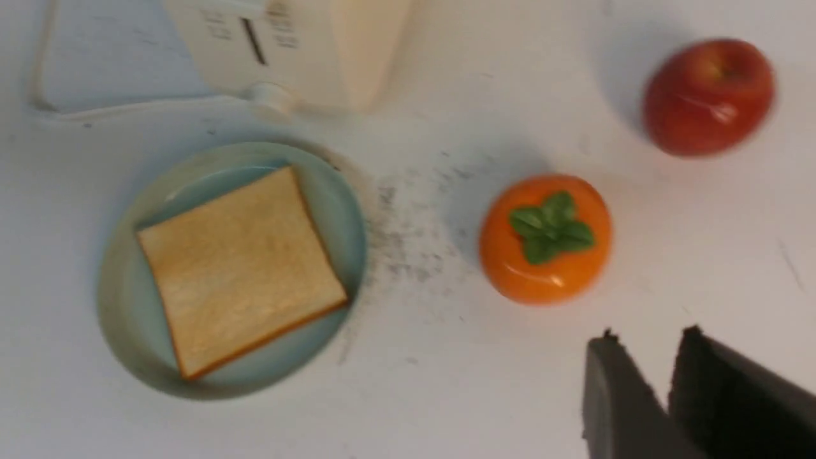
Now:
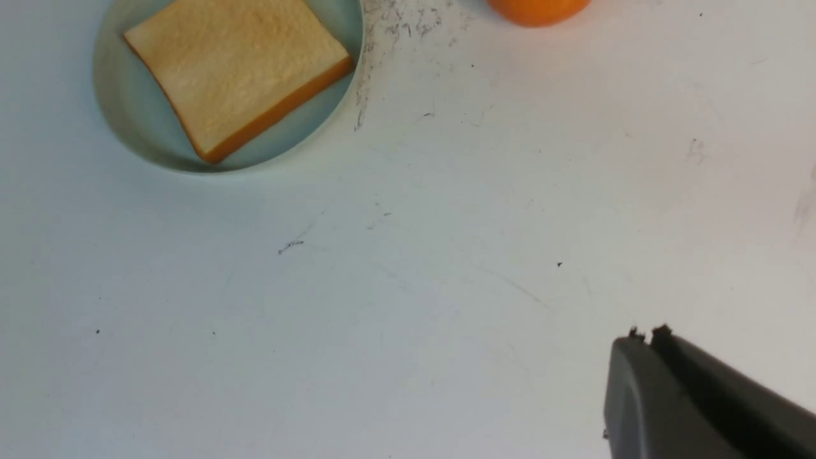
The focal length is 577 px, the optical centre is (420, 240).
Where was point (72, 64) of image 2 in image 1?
[83, 238]
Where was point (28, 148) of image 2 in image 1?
[22, 316]
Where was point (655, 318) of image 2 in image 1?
out of view
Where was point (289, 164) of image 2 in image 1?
[269, 386]
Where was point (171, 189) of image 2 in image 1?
[149, 389]
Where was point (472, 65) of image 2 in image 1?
[463, 319]
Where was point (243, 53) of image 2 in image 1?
[246, 277]
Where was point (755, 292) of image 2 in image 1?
out of view
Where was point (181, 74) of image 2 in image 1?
[183, 286]
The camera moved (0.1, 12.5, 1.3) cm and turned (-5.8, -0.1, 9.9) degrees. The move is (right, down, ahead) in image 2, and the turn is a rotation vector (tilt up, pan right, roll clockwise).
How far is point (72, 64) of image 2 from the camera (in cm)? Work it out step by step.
In image 1: (83, 238)
Lens distortion: small
Without the rotation = (83, 238) rotated by (5.8, 0.1, -9.9) degrees = (84, 238)
Parallax in y = 238 - 64 = 174 px
Pixels from centre = 238 - 240 = -2 px
Depth = (focal length * move down - pixels from centre * move ahead) / parallax = (577 * 12.5 - (-2) * 1.3) / 174 = (7212.5 - (-2.6)) / 174 = 7215.1 / 174 = 41.5 cm
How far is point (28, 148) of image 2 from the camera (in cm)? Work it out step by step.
In image 1: (22, 316)
Lens distortion: small
Without the rotation = (22, 316) rotated by (5.8, 0.1, -9.9) degrees = (43, 323)
Parallax in y = 323 - 148 = 175 px
Pixels from centre = 323 - 240 = 83 px
Depth = (focal length * move down - pixels from centre * move ahead) / parallax = (577 * 12.5 - 83 * 1.3) / 175 = (7212.5 - 107.9) / 175 = 7104.6 / 175 = 40.6 cm
